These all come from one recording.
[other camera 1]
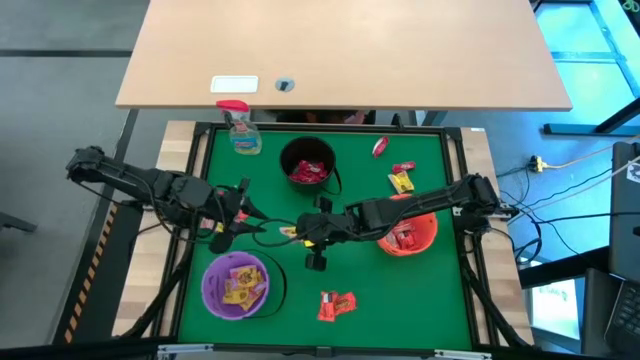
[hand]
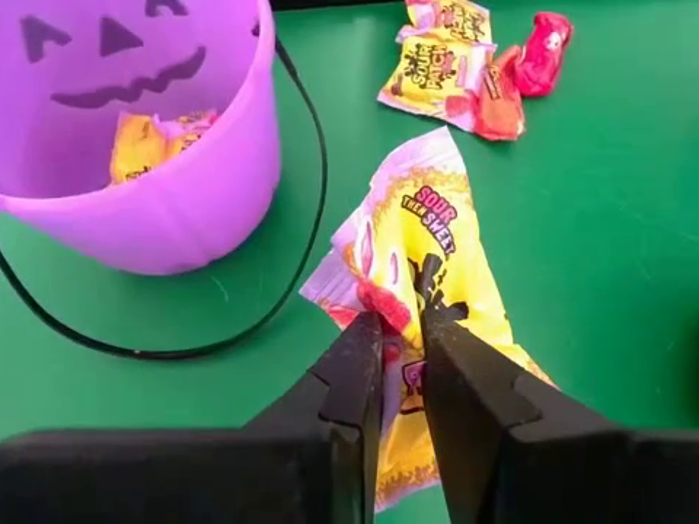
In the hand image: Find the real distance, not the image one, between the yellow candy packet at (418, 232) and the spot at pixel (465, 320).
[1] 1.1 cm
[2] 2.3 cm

2

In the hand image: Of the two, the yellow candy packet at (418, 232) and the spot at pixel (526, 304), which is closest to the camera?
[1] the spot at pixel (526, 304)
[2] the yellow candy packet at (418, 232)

2

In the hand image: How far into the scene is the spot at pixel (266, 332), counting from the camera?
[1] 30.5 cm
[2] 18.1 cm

1

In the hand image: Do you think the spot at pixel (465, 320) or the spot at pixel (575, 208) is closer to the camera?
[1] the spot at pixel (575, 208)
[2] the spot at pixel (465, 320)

2

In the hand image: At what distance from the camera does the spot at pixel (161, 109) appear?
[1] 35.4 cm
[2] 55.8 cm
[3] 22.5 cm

1

